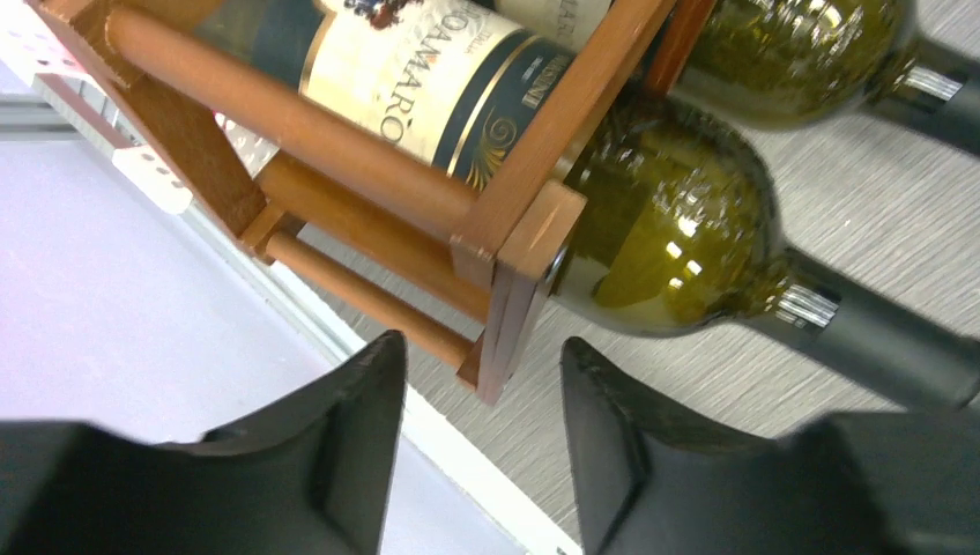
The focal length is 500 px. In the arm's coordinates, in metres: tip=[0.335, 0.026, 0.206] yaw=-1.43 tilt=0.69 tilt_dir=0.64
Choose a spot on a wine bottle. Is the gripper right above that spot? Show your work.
Wine bottle: at (423, 68)
Where the gripper would land: (481, 340)
Offset right in the image ≈ -0.018 m
Offset up in the image ≈ 0.076 m
Image right, in the arm's axes = (cos(yaw), sin(yaw)) = (cos(-1.43), sin(-1.43)) = (0.140, -0.990)
Image up, in the arm's axes = (-sin(yaw), cos(yaw)) = (0.990, 0.140)
Move = offset right × image right + offset up × image up = -0.018 × (0.140, -0.990) + 0.076 × (0.990, 0.140) = (0.073, 0.028) m
Goal = tip + move = (0.335, 0.026) + (0.073, 0.028) = (0.408, 0.054) m
Distance to move = √(0.073² + 0.028²) = 0.078 m
Lined up (within 0.02 m)? 0.078 ≥ 0.02, so no
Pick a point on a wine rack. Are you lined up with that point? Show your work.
Wine rack: at (470, 243)
Where the gripper would land: (481, 340)
Offset right in the image ≈ 0.018 m (as if seen from straight overhead; perspective puts the point's pixel left of the landing spot)
Offset up in the image ≈ 0.040 m
Image right, in the arm's axes = (cos(yaw), sin(yaw)) = (cos(-1.43), sin(-1.43)) = (0.140, -0.990)
Image up, in the arm's axes = (-sin(yaw), cos(yaw)) = (0.990, 0.140)
Move = offset right × image right + offset up × image up = 0.018 × (0.140, -0.990) + 0.040 × (0.990, 0.140) = (0.042, -0.012) m
Goal = tip + move = (0.335, 0.026) + (0.042, -0.012) = (0.377, 0.014) m
Distance to move = √(0.042² + (-0.012)²) = 0.044 m
Lined up (within 0.02 m)? 0.044 ≥ 0.02, so no
